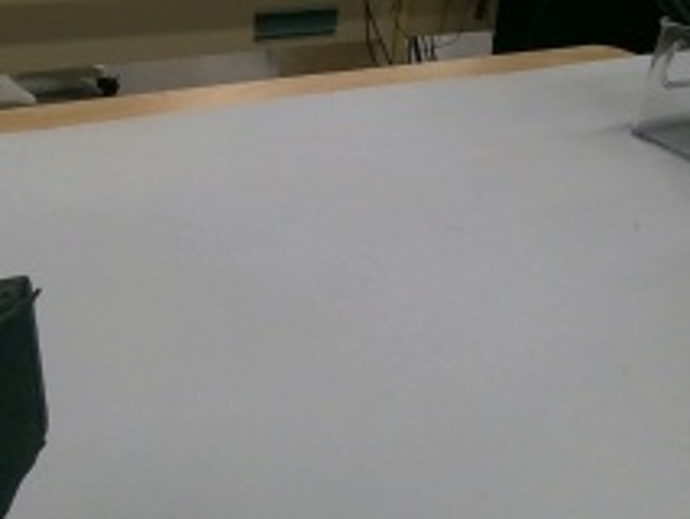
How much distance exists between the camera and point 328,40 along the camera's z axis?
5.532ft

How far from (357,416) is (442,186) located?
0.183m

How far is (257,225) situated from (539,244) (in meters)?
0.133

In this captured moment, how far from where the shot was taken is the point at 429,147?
0.428 meters

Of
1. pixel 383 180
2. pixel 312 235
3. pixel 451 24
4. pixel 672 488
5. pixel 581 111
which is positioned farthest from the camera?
pixel 451 24

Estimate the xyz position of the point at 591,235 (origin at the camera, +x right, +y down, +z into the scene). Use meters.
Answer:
(0.119, -0.012, 0.351)

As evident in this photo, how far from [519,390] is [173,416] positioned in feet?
0.388

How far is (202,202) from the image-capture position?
346 mm

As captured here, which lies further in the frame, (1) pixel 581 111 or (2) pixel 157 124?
(1) pixel 581 111

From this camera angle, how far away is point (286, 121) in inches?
17.44

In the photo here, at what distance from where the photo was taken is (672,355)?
27.4 cm

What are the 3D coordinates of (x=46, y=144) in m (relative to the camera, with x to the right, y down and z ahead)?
(-0.168, -0.065, 0.386)

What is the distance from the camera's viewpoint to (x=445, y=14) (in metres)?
1.807

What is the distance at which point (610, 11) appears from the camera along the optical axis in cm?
136.3

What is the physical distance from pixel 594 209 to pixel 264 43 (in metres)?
1.356

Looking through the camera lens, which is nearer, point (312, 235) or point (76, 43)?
point (312, 235)

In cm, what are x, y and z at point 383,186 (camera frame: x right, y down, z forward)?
(2.0, -3.9, 37.6)

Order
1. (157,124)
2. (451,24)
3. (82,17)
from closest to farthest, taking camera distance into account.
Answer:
(157,124), (82,17), (451,24)

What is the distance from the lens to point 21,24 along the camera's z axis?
4.341 feet

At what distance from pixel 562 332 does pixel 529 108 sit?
265mm

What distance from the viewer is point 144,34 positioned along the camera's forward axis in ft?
4.775

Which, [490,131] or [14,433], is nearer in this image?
[14,433]

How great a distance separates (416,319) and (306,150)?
0.544 ft
